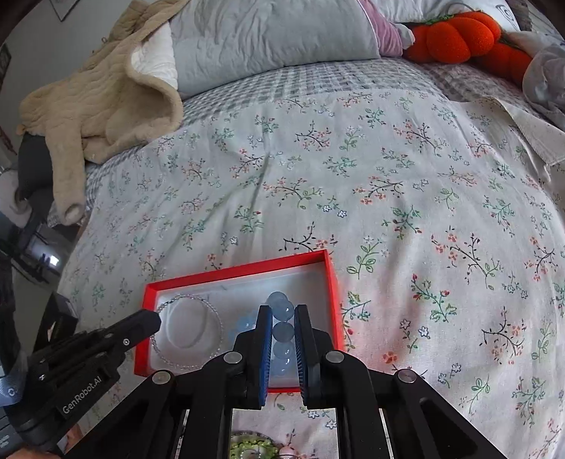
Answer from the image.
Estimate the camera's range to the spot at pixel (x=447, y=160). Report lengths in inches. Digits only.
10.2
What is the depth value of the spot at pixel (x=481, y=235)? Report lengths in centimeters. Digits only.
17.7
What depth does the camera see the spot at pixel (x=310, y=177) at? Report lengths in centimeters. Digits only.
29.6
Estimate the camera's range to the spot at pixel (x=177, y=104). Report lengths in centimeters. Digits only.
42.9
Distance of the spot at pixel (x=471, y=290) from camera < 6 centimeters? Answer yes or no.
no
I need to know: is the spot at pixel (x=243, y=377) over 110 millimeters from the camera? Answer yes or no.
no
